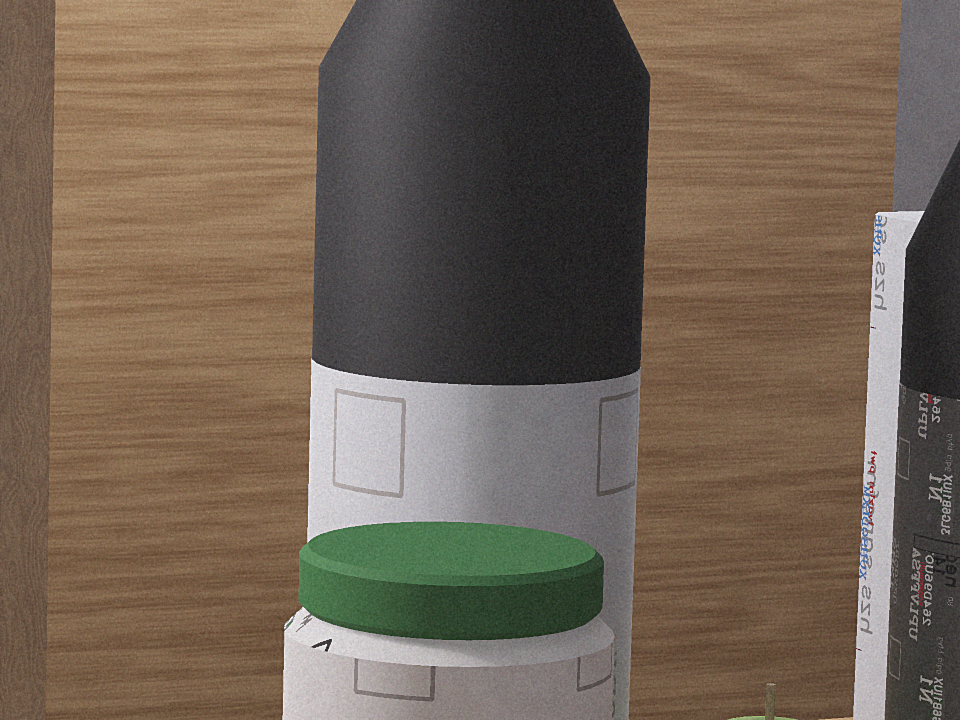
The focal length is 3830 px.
| depth at the jar @ [448, 626] | 3 feet |
| measured depth of the spot at [540, 626] | 3 feet |
| depth of the spot at [134, 349] | 8 feet |
